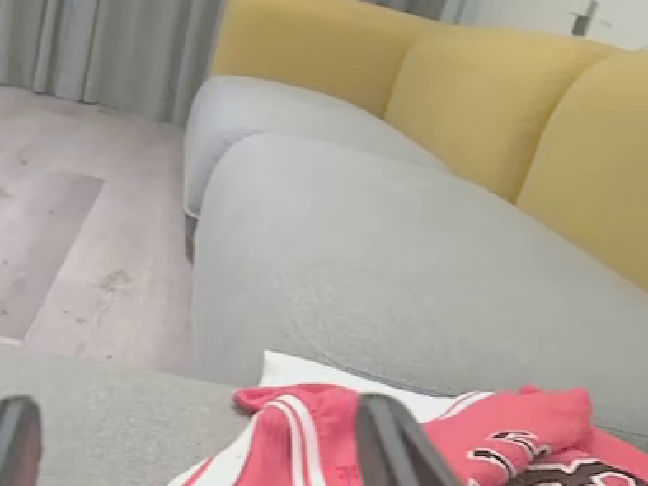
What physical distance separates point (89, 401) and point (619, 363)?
520mm

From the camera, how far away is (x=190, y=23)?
3.529m

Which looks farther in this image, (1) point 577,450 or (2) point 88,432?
(1) point 577,450

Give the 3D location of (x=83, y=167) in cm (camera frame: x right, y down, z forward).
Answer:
(-71.5, -22.8, 237.2)

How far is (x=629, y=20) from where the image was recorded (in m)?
2.164

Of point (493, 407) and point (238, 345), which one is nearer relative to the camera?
point (493, 407)

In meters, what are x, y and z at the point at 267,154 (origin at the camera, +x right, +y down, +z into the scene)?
(-0.098, -0.147, 1.393)

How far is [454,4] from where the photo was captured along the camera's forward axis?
353.8 cm

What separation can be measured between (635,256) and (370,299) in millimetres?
702

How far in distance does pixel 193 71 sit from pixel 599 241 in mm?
2519

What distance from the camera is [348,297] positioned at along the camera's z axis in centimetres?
72.3

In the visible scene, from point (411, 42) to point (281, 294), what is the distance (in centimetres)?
215.4

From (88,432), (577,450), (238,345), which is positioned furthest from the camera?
(238,345)

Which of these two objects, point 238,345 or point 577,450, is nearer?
point 577,450

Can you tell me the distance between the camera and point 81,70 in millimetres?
3485

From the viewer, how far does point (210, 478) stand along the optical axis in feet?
0.986

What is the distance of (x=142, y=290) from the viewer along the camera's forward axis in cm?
156.6

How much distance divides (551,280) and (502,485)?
1.980ft

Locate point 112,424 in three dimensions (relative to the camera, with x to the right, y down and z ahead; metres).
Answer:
(-0.097, 0.083, 0.355)

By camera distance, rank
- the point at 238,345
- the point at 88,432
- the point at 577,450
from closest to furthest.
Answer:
the point at 88,432
the point at 577,450
the point at 238,345

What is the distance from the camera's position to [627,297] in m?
1.036

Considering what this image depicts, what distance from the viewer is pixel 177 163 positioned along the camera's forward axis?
278.4 cm

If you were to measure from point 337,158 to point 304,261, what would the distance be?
0.615 meters
